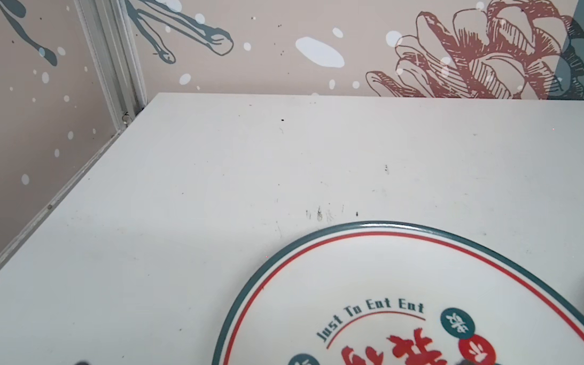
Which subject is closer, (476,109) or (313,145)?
(313,145)

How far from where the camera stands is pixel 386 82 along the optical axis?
0.471 m

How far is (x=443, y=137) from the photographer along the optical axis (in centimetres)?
38.8

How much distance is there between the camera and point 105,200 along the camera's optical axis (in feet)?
1.039

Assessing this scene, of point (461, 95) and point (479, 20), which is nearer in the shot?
point (479, 20)

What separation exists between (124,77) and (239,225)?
1.003ft

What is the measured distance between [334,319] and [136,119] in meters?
0.337

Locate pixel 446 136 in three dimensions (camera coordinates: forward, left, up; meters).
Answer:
(0.388, -0.161, 0.046)

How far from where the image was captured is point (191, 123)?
42.2cm

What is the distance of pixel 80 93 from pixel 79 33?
0.067 m

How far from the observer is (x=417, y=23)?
1.416 ft

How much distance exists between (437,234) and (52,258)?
28.2 centimetres

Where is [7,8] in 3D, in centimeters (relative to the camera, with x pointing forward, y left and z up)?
(32.3, 27.2, 15.5)

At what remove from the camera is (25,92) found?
350 mm

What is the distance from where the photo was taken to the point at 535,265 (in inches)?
10.22

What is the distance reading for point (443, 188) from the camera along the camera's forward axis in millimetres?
323

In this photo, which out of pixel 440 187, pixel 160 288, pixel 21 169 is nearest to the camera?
pixel 160 288

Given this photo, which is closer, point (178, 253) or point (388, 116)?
point (178, 253)

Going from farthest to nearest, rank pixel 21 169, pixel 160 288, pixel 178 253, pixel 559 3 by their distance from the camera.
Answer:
pixel 559 3
pixel 21 169
pixel 178 253
pixel 160 288

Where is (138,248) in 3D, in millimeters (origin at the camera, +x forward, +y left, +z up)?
(273, 119, -48)

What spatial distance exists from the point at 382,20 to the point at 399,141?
150mm

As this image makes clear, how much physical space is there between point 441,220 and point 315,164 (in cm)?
12.1

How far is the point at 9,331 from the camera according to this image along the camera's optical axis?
0.723 ft
